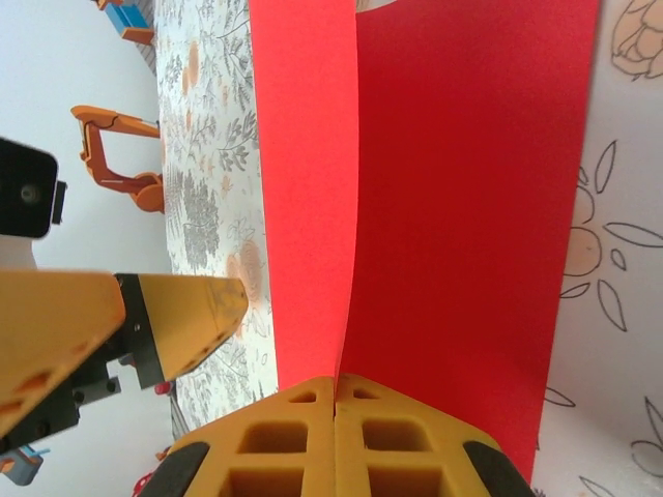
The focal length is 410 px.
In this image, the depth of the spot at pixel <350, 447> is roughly 63mm.
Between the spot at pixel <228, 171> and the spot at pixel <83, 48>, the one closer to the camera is the spot at pixel <228, 171>.
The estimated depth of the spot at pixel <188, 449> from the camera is 62mm.
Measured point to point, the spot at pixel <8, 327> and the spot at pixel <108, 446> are 672mm apart.
